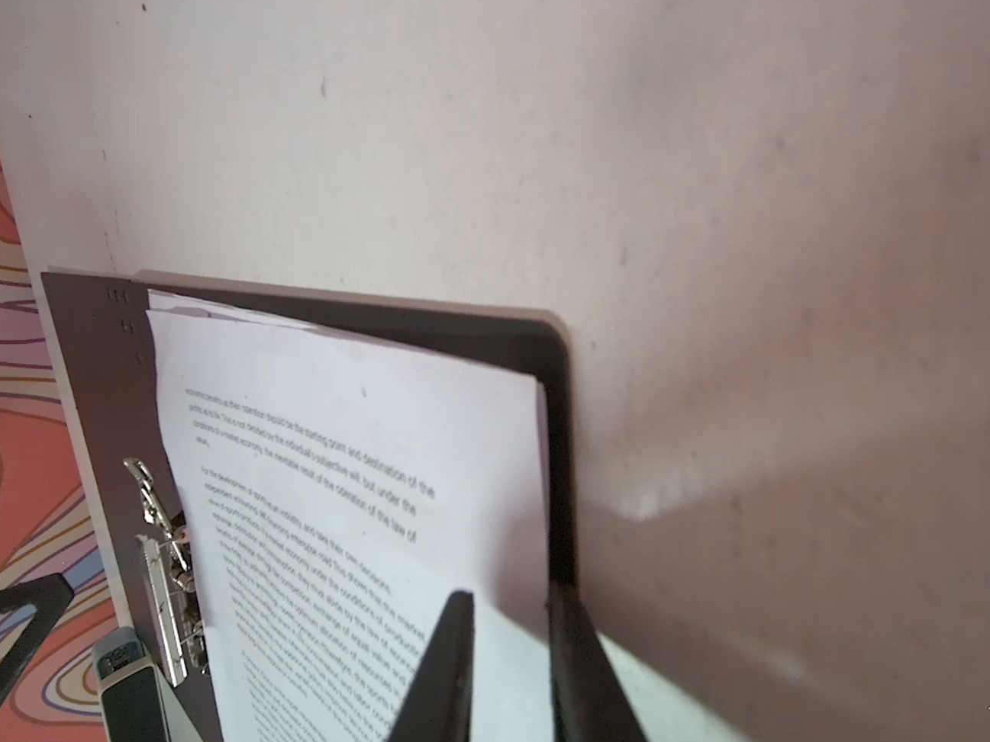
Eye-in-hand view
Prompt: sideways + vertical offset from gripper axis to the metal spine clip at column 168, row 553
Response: 6.2 in left and 4.4 in down.

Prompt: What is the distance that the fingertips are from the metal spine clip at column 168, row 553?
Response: 8.7 in.

